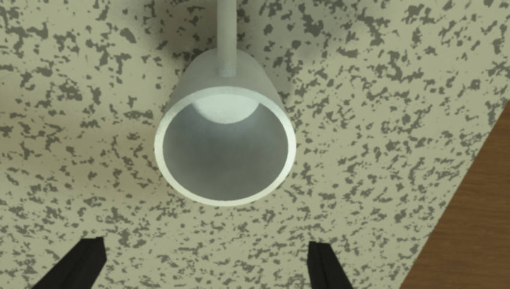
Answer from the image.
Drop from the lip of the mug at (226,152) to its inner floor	9.1 cm
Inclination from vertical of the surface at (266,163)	2°
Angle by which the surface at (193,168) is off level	88°
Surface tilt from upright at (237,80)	1°
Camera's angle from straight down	31°
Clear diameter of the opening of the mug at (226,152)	7.0 cm
